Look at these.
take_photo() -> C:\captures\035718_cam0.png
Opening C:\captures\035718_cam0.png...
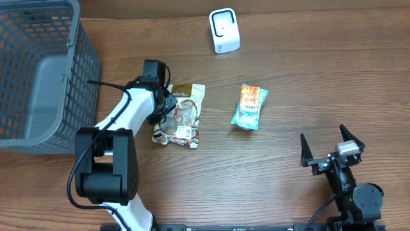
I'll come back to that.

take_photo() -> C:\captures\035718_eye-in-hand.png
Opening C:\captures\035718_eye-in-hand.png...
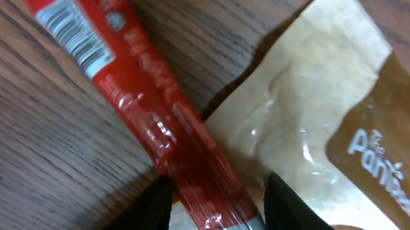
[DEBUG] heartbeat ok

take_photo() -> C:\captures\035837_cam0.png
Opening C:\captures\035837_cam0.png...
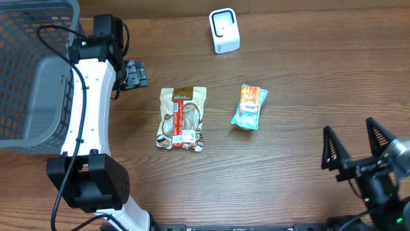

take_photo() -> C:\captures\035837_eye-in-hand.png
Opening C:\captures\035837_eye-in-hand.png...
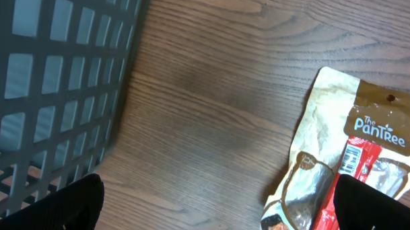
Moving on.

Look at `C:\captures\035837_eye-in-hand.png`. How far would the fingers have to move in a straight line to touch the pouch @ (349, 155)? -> The pouch @ (349, 155) is 0.197 m away.
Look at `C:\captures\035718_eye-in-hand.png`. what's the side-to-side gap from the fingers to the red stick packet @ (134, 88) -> Around 0.029 m left.
